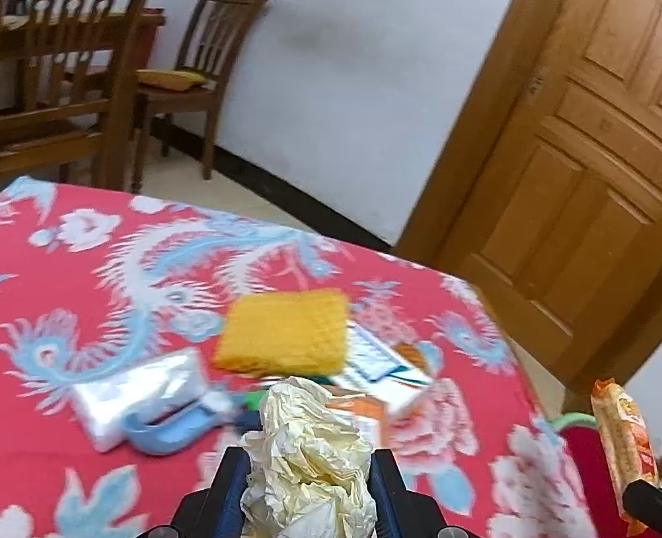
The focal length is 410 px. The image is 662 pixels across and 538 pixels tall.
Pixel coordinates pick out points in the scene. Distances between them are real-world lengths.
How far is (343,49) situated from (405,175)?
0.56 m

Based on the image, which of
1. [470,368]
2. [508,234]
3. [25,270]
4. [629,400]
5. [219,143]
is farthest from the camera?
[219,143]

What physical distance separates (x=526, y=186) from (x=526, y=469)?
1.40 meters

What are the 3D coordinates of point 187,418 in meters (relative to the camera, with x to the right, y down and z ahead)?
(-0.076, 0.077, 0.196)

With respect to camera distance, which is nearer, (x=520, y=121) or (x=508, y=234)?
(x=520, y=121)

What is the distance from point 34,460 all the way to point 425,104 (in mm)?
1434

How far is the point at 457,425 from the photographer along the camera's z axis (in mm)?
276

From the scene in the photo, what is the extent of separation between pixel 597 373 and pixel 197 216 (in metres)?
1.44

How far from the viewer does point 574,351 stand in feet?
4.62

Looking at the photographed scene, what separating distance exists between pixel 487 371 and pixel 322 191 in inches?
54.39

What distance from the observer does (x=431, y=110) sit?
1.32m

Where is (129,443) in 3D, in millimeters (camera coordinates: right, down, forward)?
(-106, 87, 180)

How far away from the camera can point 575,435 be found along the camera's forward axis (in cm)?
38.9

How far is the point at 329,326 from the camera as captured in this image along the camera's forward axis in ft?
0.80

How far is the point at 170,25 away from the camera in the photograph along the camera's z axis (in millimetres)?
1739

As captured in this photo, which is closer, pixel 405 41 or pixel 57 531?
pixel 57 531

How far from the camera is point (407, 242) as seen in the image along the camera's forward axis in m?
1.48

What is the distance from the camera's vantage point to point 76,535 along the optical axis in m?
0.13

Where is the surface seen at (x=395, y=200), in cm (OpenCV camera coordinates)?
(23.7, -25.9, 149.5)

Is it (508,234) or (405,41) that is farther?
(508,234)

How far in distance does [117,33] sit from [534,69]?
4.502 ft

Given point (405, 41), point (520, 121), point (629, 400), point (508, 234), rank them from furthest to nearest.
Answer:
point (508, 234) > point (520, 121) > point (405, 41) > point (629, 400)

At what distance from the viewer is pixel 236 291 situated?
1.042ft
